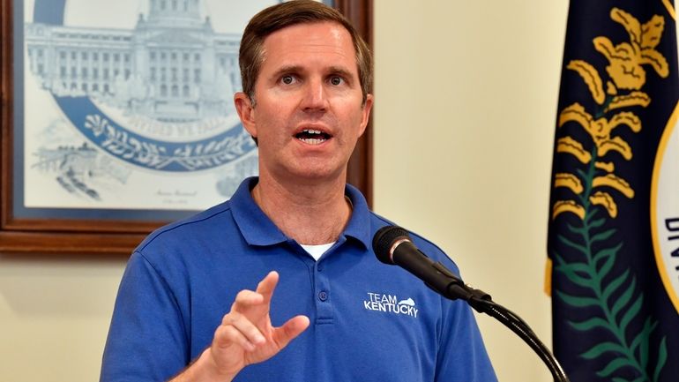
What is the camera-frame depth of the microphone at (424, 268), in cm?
429.6
